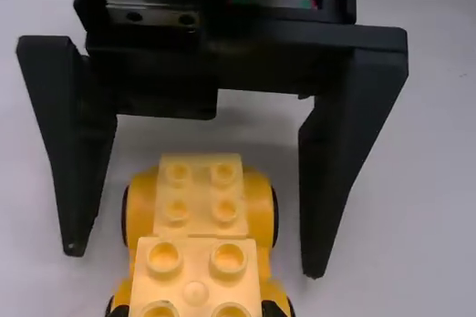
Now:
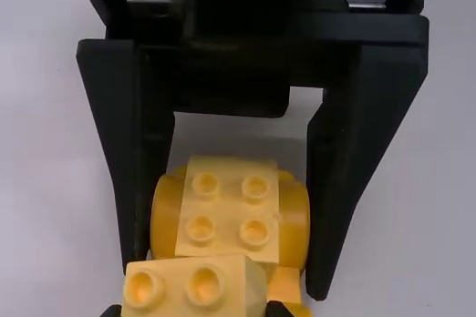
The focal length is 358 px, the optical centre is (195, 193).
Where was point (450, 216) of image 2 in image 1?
[393, 198]
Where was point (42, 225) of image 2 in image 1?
[20, 212]
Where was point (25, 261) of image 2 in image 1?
[3, 244]
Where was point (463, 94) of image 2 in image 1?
[400, 101]
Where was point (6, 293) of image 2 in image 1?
out of view
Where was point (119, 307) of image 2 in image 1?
on the gripper
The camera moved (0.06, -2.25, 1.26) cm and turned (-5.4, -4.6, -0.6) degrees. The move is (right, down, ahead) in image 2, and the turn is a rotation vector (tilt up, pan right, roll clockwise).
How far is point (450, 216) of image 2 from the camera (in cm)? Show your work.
Match in image 1: (393, 198)
Lens distortion: small
Corrected for the turn = (393, 198) rotated by (5.4, 4.6, 0.6) degrees = (433, 166)
Disparity in y = 166 - 216 = -50 px
Pixels from centre = 166 - 193 = -27 px
Depth = (focal length · move down - pixels from centre · move ahead) / disparity = (358 · (-2.25) - (-27) · 1.26) / (-50) = (-805.5 - (-34.02)) / (-50) = -771.48 / (-50) = 15.4 cm
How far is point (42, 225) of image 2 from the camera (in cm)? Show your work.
Match in image 1: (20, 212)
Lens distortion: small
Corrected for the turn = (20, 212) rotated by (5.4, 4.6, 0.6) degrees = (54, 177)
Disparity in y = 177 - 225 = -48 px
Pixels from centre = 177 - 193 = -16 px
Depth = (focal length · move down - pixels from centre · move ahead) / disparity = (358 · (-2.25) - (-16) · 1.26) / (-48) = (-805.5 - (-20.16)) / (-48) = -785.34 / (-48) = 16.4 cm
